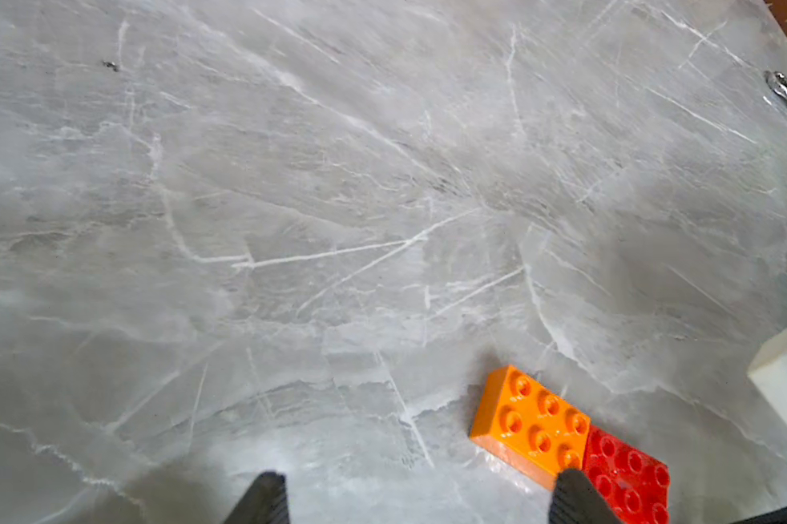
Q: Nudging the red lego brick located at (627, 475) so it sits further from the image's vertical centre line means moving it which way, right or left?
A: Right
Q: Sharing only one half of the picture, right or left, which half would mostly show the red lego brick located at (627, 475)?
A: Right
